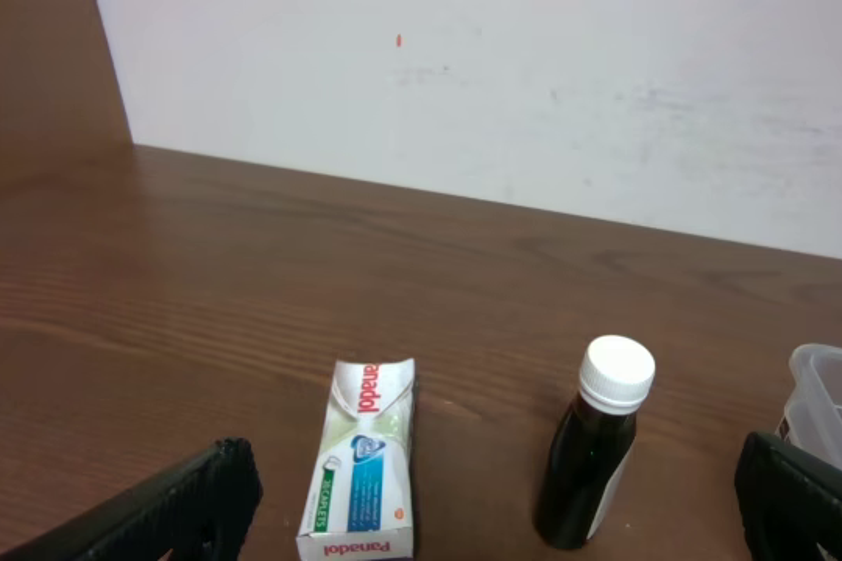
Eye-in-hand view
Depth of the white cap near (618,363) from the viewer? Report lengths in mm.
~213 mm
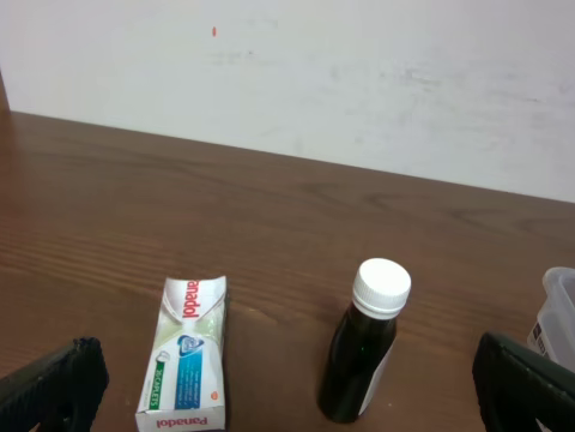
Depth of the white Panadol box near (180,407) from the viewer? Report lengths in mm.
~224 mm
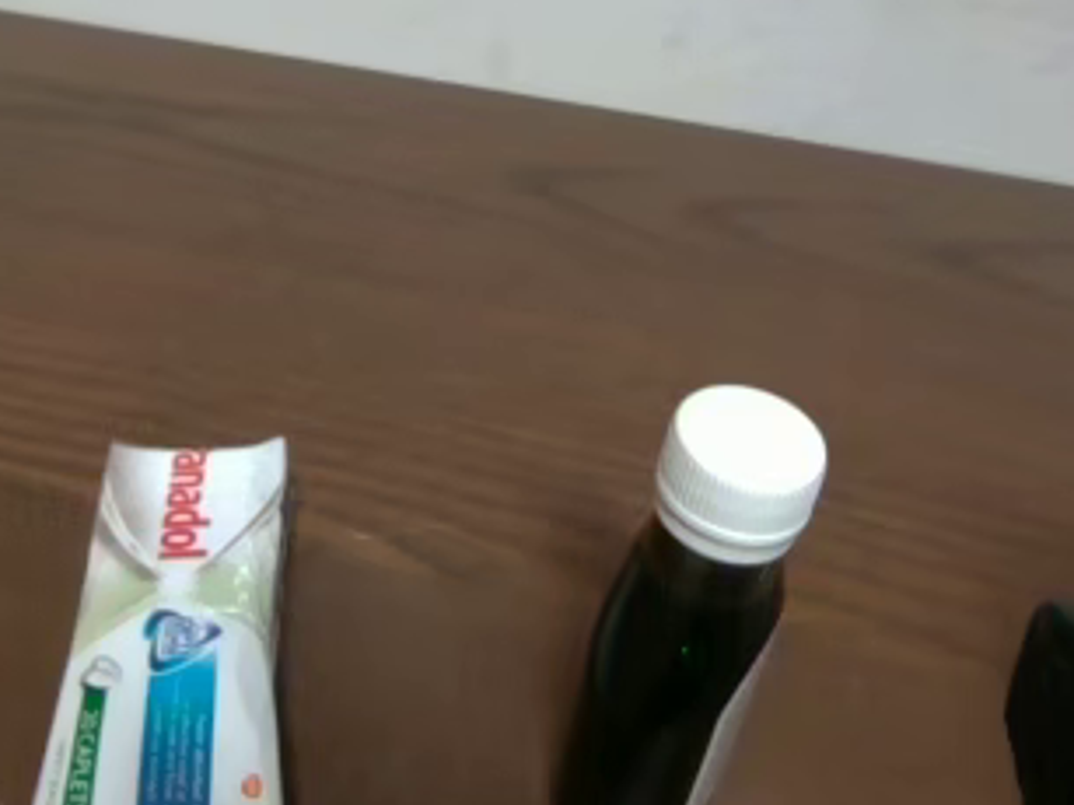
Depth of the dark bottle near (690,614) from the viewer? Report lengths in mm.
~220 mm
